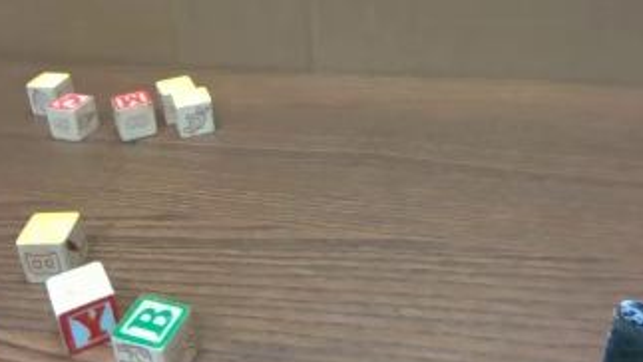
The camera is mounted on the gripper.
- Would the gripper still be short of the green block at (150, 323) after advancing 100 mm in the direction it points?
- Yes
- does the gripper need to shift right to line up with the green block at (150, 323)
- No
